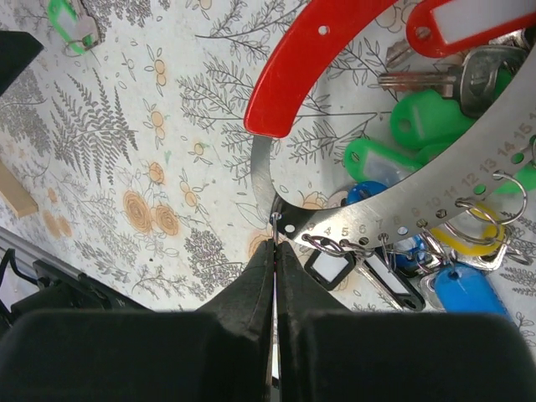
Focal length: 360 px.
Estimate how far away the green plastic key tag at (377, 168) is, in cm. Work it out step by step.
Physical size ~ 1.5 cm
Endpoints: (372, 180), (388, 148)
Size in the image = sqrt((388 - 372)**2 + (180 - 148)**2) = 36 px
Depth = focal length * physical size / size in the image = 360 * 1.5 / 36 = 15.0 cm
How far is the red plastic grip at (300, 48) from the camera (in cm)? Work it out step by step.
Physical size ~ 1.8 cm
Endpoints: (284, 35), (325, 68)
Size in the image = sqrt((325 - 284)**2 + (68 - 35)**2) = 53 px
Depth = focal length * physical size / size in the image = 360 * 1.8 / 53 = 12.2 cm
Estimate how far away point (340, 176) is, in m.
0.184
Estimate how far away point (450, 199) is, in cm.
12.9
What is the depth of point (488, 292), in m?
0.155
